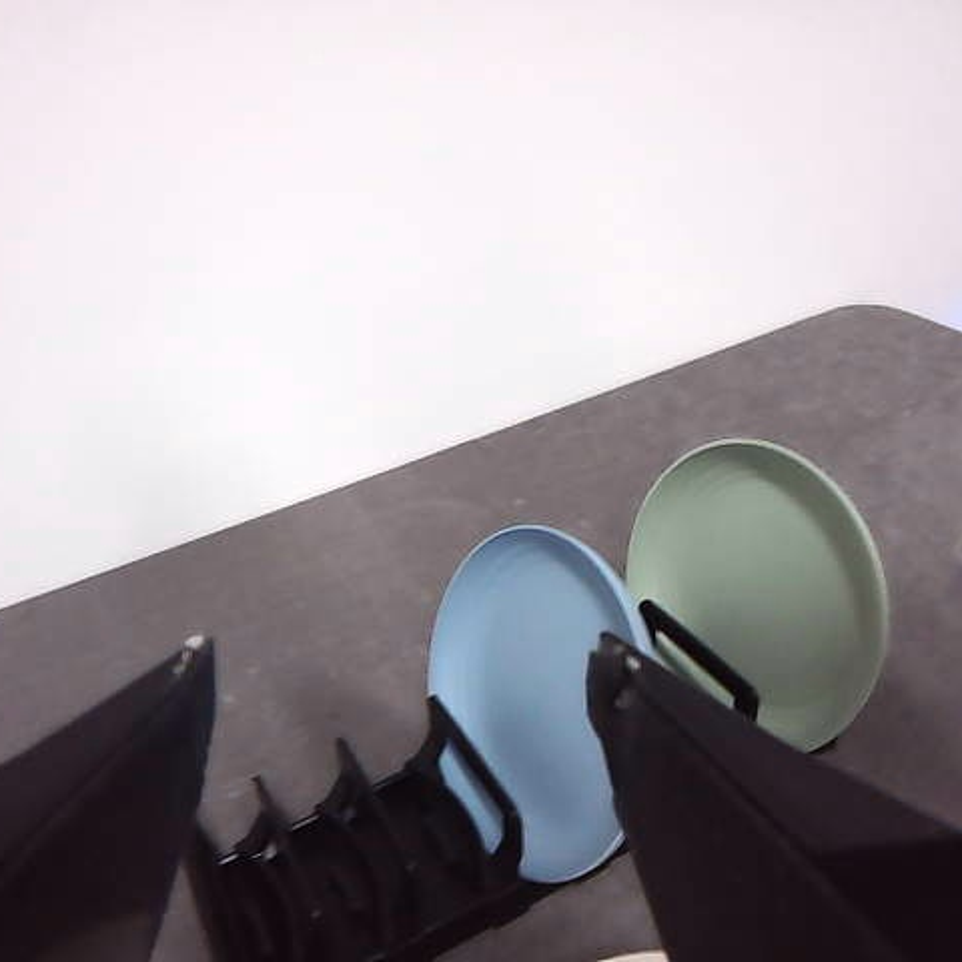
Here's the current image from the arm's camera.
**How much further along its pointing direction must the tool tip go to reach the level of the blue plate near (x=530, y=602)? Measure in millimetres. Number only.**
395

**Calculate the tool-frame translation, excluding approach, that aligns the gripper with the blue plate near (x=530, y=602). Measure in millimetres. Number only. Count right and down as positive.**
(+79, +199)

